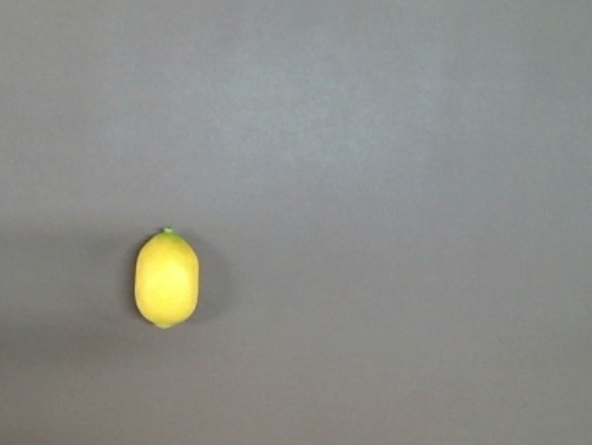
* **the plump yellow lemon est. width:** 2 inches.
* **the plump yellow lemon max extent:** 4 inches.
